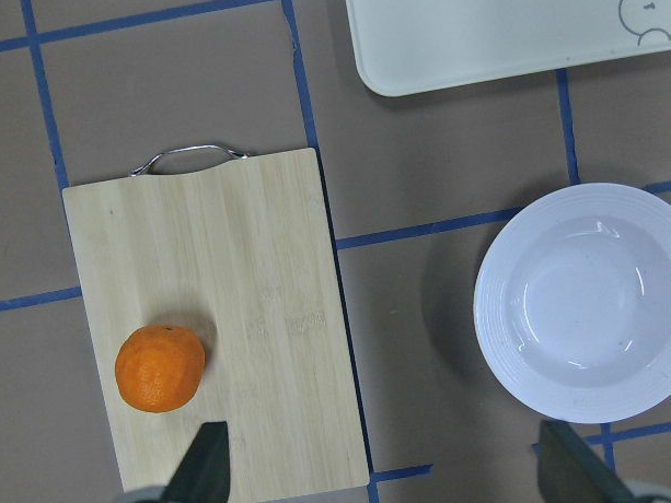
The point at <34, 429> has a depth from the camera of fifty-one centimetres.
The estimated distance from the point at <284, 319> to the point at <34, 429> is twenty-eight centimetres.
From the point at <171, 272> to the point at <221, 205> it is eight centimetres.
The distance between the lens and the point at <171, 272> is forty-eight centimetres.
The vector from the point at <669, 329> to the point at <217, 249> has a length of forty-four centimetres.
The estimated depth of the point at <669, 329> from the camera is forty-seven centimetres.
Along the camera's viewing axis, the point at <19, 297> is fifty centimetres out.
